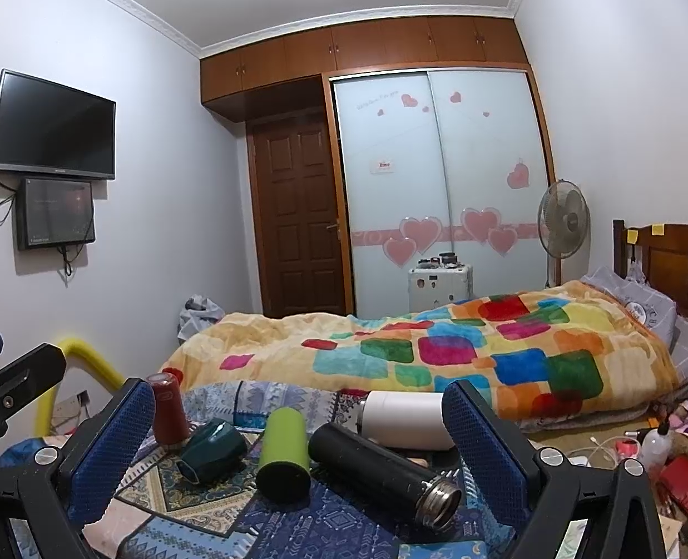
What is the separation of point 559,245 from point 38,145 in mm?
2506

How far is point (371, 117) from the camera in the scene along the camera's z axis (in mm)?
2198

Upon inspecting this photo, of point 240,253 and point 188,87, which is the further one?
point 240,253

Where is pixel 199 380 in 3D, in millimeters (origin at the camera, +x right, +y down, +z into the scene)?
(-380, 272, 834)

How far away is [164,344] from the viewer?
181.0 centimetres

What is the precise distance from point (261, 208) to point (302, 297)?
2.919 feet

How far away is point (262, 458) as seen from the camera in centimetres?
36.7

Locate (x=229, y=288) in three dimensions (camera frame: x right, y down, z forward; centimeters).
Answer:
(-92.9, 7.1, 269.6)

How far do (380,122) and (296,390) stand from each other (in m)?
2.006

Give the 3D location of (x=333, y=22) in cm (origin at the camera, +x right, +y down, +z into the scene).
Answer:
(0.0, -192.9, 206.3)

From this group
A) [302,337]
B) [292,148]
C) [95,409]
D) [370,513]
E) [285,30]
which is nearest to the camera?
[370,513]

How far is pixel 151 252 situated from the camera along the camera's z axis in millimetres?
1759

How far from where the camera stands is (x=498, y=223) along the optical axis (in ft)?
6.990

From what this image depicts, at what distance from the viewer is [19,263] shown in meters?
0.884

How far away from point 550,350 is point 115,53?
2417 millimetres

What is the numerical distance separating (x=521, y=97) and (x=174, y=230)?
2564 mm

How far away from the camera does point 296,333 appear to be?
1098 millimetres

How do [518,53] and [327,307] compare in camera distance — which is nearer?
[518,53]

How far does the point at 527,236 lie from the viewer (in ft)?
6.885

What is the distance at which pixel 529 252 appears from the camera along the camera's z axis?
2107mm

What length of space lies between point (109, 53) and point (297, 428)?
2.092 metres

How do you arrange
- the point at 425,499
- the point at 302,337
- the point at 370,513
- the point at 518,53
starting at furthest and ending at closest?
the point at 518,53
the point at 302,337
the point at 370,513
the point at 425,499
